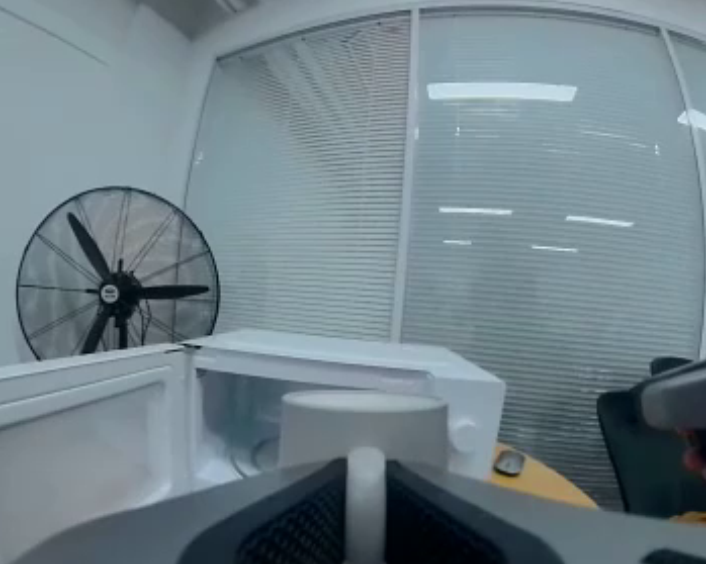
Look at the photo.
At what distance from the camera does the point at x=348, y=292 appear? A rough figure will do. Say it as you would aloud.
Forty-three inches.
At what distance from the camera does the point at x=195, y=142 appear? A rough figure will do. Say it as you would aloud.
Fifty-six inches.
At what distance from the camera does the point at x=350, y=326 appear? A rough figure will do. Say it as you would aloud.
Forty-three inches.
